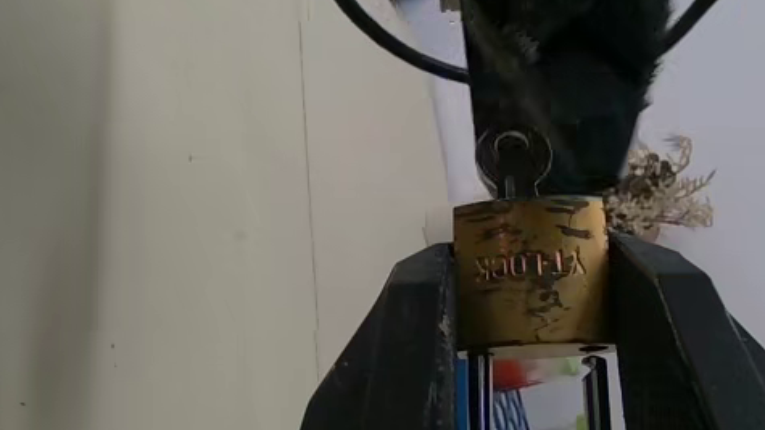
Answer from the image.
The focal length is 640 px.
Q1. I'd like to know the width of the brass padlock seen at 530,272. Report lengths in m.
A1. Roughly 0.022 metres.

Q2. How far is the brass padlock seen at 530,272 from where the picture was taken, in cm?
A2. It's roughly 9.0 centimetres from the lens.

